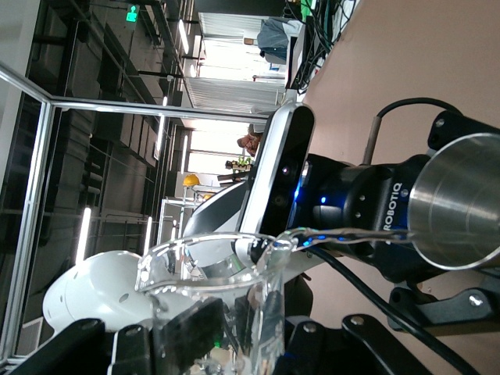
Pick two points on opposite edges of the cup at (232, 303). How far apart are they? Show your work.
Physical span ≈ 4.8 cm
Endpoints: (152, 303), (283, 303)
Span in the image = 283 − 152 = 131 px
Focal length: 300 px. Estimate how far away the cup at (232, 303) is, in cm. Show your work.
Distance = focal length × physical span ÷ span in the image = 300 × 4.8 ÷ 131 = 11.0 cm
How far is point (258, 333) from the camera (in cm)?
10.8
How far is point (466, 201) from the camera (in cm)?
12.1
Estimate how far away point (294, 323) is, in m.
0.114
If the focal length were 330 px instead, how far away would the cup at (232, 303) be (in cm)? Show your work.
Distance = focal length × physical span ÷ span in the image = 330 × 4.8 ÷ 131 = 12.1 cm
